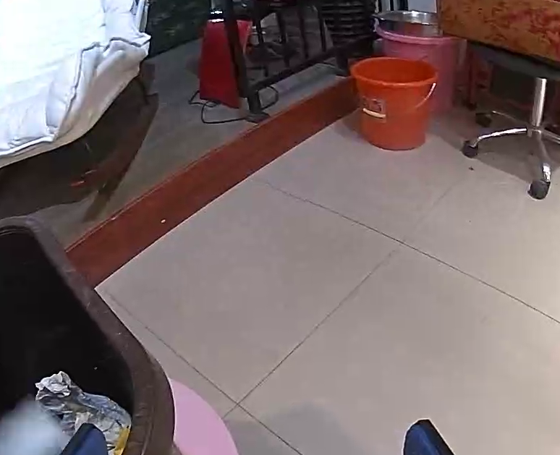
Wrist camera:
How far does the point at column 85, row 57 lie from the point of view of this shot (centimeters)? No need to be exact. Estimated at 99 cm.
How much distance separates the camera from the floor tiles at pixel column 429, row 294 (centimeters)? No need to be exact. About 97 cm.
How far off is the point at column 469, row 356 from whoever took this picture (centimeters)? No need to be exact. That's 83 cm.
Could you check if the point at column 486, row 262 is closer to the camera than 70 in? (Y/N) Y
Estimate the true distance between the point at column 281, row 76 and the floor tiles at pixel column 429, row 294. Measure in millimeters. About 905 mm.
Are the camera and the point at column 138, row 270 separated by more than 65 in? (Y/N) N
